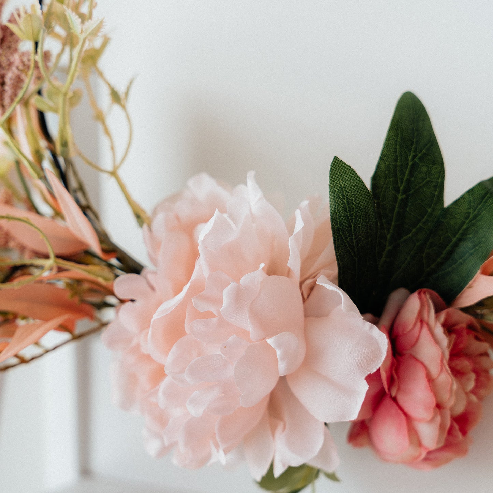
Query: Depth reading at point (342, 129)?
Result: About 0.295m.
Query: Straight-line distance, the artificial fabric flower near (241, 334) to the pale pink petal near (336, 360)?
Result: About 0.033m.
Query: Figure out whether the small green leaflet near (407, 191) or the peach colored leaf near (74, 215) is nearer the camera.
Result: The small green leaflet.
